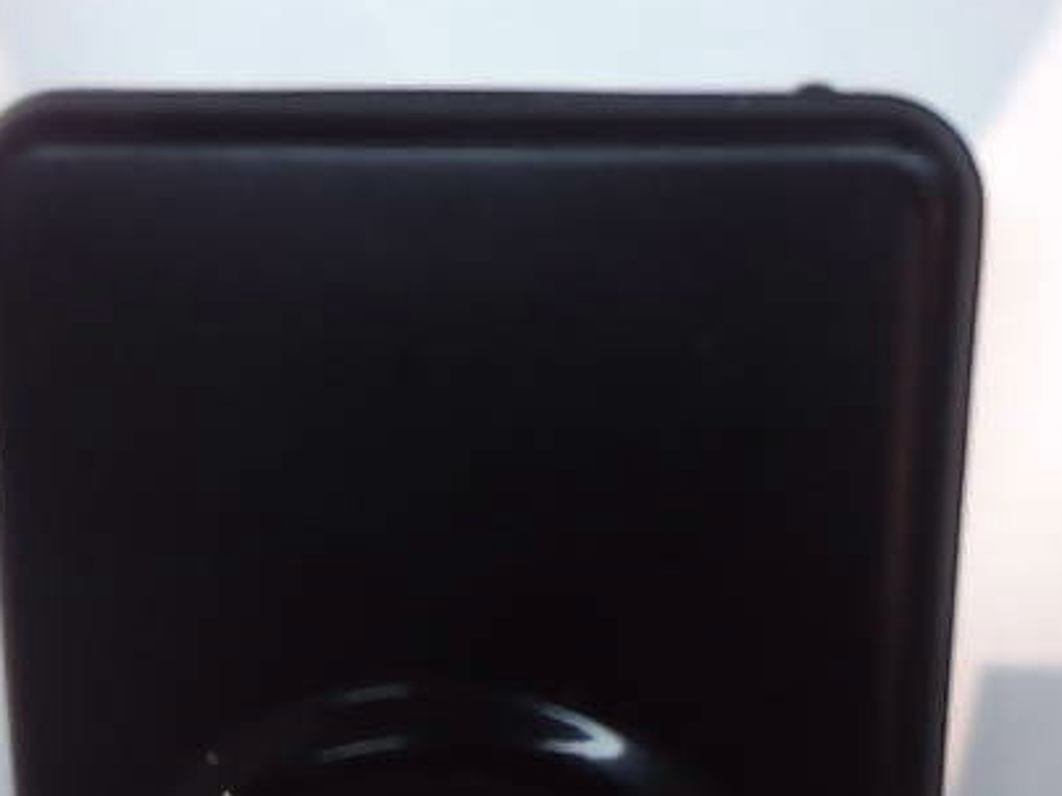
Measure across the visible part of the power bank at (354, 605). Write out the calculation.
True size ~ 6.7 cm
Endpoints: (3, 605), (952, 605)
Apparent size = 952 - 3 = 949 px
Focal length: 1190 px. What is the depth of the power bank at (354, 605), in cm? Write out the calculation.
Depth = focal length * true size / apparent size = 1190 * 6.7 / 949 = 8.4 cm
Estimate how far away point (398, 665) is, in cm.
8.3
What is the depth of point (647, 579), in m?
0.082
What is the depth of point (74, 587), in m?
0.085
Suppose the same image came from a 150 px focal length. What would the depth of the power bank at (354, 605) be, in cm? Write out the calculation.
Depth = focal length * true size / apparent size = 150 * 6.7 / 949 = 1.1 cm
